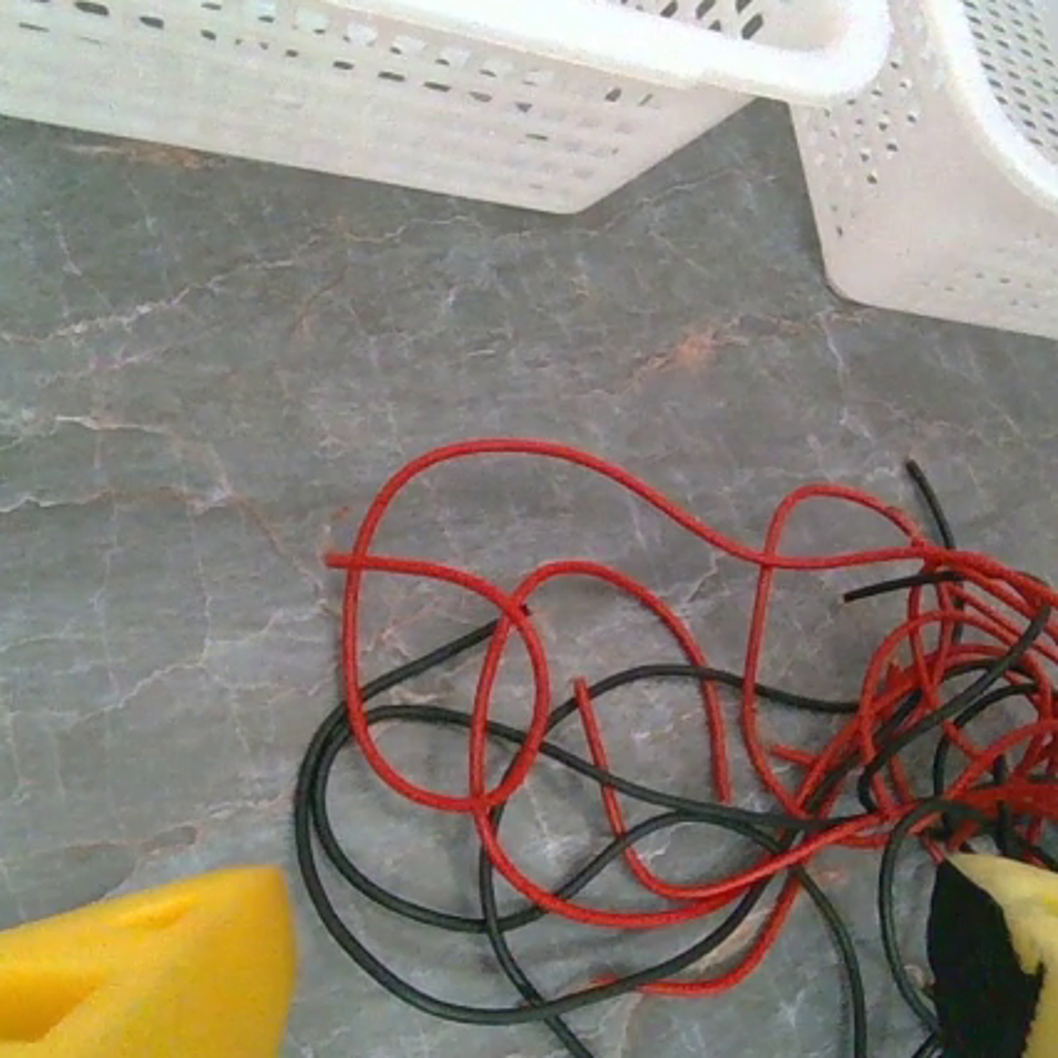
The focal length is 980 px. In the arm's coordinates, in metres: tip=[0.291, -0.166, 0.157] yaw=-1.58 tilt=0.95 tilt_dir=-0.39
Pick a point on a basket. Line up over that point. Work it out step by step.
Basket: at (510, 75)
Going straight down, the gripper lands at: (308, 939)
Gap right in the picture ≈ 0.010 m
Gap up in the picture ≈ 0.183 m
Picture right, in the arm's axes = (cos(yaw), sin(yaw)) = (cos(-1.58), sin(-1.58)) = (-0.009, -1.000)
Picture up, in the arm's axes = (-sin(yaw), cos(yaw)) = (1.000, -0.009)
Move = gap right · picture right + gap up · picture up = 0.010 · (-0.009, -1.000) + 0.183 · (1.000, -0.009) = (0.183, -0.012) m
New position = tip + move = (0.291, -0.166) + (0.183, -0.012) = (0.474, -0.178) m
Distance to move = √(0.183² + (-0.012)²) = 0.183 m
Lined up before moving (within 0.02 m)? 0.183 ≥ 0.02, so no
